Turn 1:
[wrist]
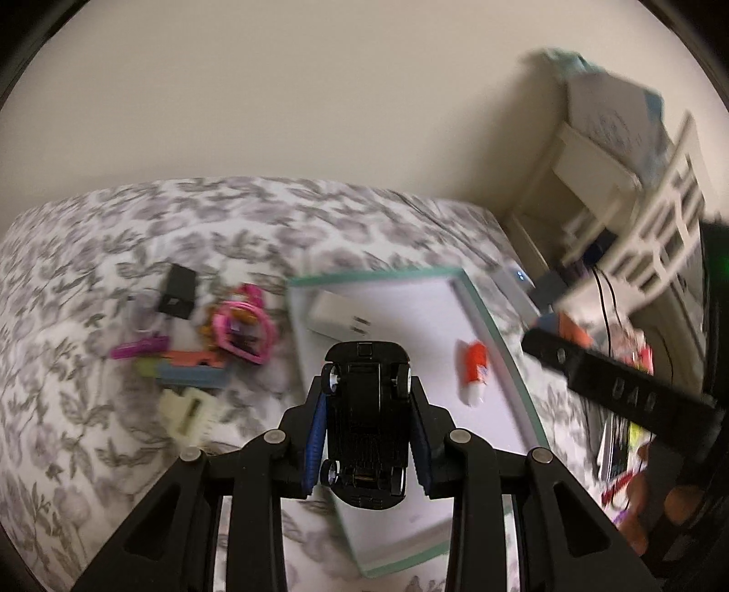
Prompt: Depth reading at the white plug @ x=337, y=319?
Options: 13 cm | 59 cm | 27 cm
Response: 27 cm

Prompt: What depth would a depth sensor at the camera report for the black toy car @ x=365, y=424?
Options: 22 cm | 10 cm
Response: 10 cm

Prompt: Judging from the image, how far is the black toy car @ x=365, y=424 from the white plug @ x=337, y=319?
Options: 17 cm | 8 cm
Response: 17 cm

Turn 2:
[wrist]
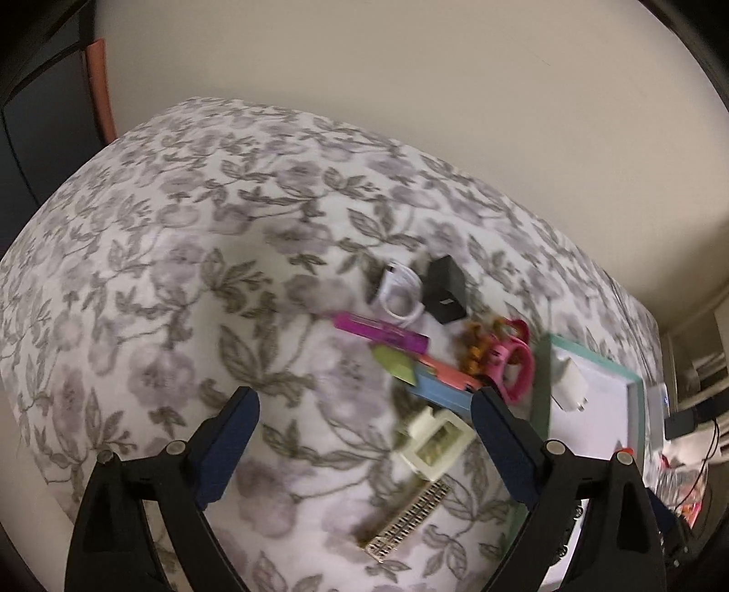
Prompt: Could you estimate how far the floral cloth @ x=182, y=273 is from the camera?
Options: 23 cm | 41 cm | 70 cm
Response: 23 cm

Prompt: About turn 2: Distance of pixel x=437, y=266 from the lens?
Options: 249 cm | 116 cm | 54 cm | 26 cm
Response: 26 cm

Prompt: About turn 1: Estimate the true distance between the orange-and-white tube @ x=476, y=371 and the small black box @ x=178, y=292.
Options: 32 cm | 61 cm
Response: 32 cm

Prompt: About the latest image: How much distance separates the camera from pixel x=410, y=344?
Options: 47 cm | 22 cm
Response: 22 cm

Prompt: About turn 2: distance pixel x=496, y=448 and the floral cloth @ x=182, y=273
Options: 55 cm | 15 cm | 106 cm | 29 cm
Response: 29 cm

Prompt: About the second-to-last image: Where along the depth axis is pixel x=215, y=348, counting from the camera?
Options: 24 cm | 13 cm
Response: 24 cm

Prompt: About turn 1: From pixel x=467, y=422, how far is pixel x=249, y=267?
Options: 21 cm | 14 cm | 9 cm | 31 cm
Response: 31 cm

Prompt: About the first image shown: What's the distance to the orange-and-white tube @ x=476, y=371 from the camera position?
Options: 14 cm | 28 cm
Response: 28 cm

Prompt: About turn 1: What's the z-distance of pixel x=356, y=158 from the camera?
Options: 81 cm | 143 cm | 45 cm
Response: 45 cm

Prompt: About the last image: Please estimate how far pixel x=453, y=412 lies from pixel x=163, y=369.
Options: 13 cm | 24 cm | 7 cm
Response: 24 cm

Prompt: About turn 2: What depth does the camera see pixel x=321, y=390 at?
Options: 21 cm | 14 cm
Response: 21 cm

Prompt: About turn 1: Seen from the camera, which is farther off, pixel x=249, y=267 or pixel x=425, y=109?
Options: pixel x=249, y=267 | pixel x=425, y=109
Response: pixel x=425, y=109

